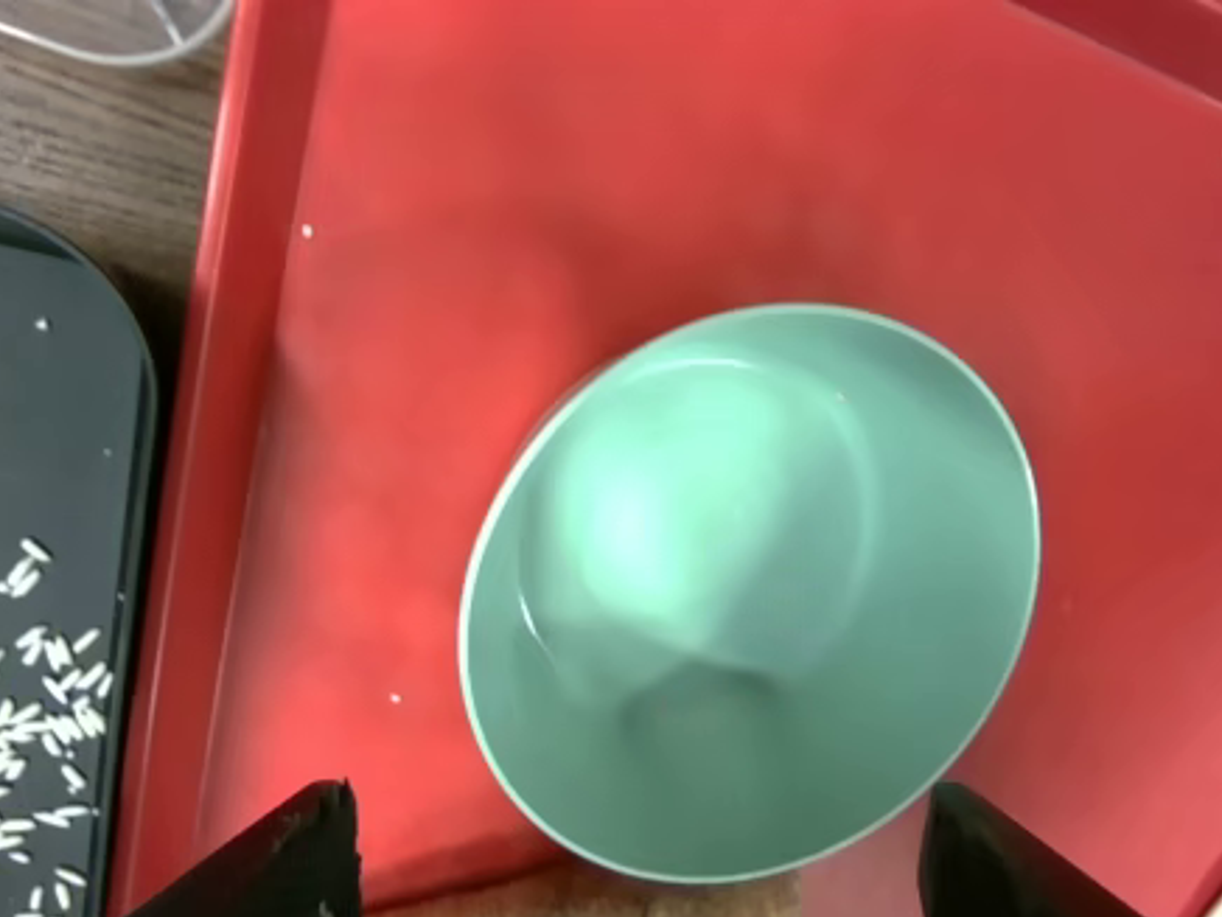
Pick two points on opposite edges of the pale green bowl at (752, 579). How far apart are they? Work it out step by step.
Physical size ≈ 11.6 cm
Edges: (478, 728), (1025, 455)
Apparent size = √((1025 − 478)² + (728 − 455)²) = 611 px
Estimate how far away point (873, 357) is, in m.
0.178
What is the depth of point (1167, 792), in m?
0.295
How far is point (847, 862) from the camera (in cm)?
26.2
